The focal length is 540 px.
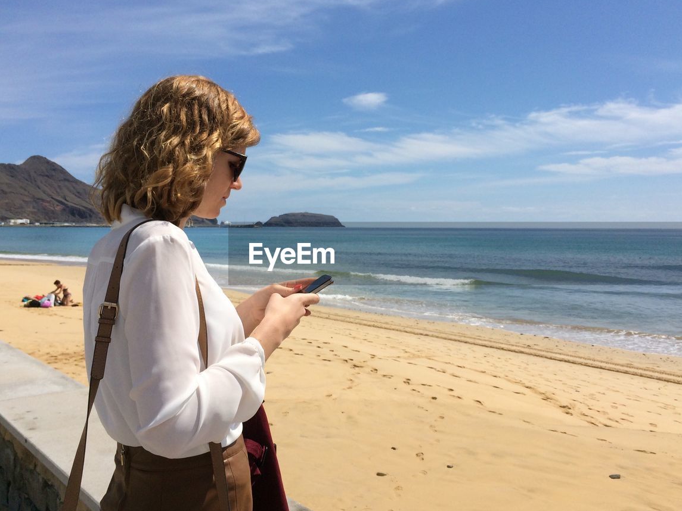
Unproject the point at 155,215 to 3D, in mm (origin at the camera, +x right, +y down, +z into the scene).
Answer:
(-407, -88, 1192)

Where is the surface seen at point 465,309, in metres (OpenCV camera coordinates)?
(4.21, 1.82, 18.32)

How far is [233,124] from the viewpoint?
1.31 meters

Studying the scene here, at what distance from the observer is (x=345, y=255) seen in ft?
180

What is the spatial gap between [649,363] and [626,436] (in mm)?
6053

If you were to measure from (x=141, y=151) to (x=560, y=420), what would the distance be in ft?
19.5

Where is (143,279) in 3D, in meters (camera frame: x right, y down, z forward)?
(-0.38, 0.05, 1.05)

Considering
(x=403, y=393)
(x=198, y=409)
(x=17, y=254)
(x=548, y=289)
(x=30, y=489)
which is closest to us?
(x=198, y=409)

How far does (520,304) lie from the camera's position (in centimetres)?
1985

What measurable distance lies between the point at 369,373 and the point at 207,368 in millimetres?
6132

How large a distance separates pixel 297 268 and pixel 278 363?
2900 centimetres

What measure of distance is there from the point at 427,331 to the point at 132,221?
1239 centimetres

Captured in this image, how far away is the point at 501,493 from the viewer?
371cm

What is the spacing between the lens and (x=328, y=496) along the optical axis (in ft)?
11.4

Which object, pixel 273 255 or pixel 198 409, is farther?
pixel 273 255

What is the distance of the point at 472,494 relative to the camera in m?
3.65

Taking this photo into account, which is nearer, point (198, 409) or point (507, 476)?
point (198, 409)

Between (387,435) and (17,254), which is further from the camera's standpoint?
(17,254)

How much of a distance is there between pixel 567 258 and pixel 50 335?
5199 centimetres

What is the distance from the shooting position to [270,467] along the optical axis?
1482 mm

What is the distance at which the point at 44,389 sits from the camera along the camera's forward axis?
3420 millimetres

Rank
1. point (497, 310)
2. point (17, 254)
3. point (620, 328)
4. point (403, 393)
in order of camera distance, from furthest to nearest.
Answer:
point (17, 254)
point (497, 310)
point (620, 328)
point (403, 393)

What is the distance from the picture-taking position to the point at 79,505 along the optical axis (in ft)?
7.22
